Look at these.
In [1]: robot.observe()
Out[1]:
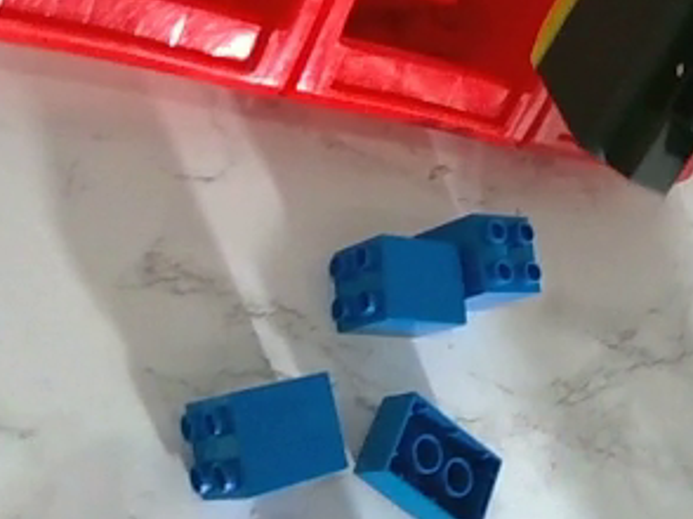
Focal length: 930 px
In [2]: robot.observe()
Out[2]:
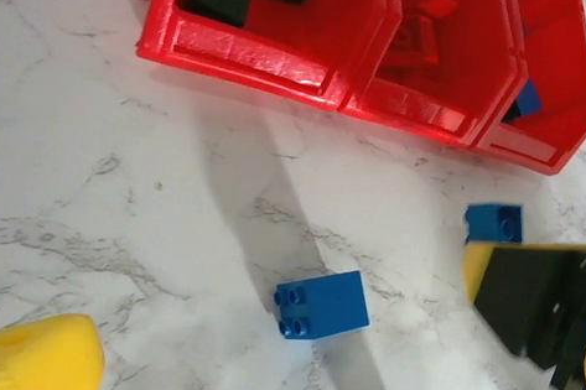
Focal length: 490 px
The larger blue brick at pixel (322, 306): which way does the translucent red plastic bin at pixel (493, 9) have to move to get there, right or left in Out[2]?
Left.
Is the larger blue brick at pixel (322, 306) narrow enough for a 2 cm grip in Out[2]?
No.
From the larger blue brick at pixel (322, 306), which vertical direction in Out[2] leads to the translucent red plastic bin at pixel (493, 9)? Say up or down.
Up.
